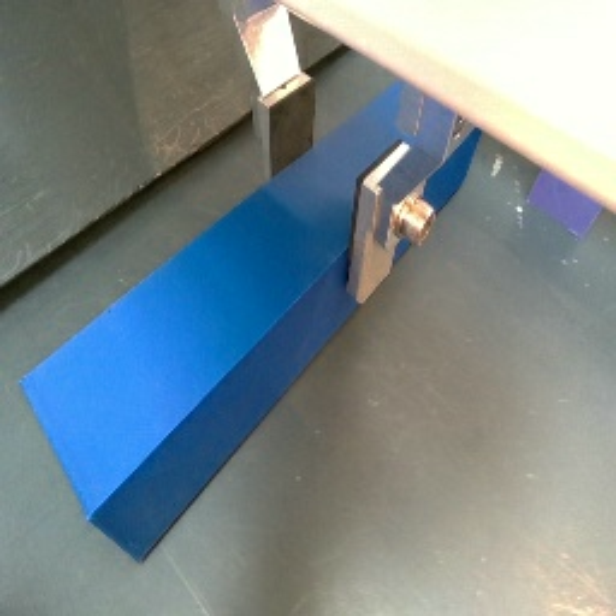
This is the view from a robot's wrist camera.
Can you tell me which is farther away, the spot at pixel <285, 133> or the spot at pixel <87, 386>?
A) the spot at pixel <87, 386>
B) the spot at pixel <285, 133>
B
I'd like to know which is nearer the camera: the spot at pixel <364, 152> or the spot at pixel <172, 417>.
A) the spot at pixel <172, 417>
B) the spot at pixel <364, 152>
A
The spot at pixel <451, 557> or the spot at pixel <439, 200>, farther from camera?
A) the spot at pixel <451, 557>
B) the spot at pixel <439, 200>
B
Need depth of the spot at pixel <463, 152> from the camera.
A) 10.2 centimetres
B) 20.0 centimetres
B
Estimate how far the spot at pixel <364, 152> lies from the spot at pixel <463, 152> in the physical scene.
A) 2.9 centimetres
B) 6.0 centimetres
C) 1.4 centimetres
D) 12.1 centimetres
B
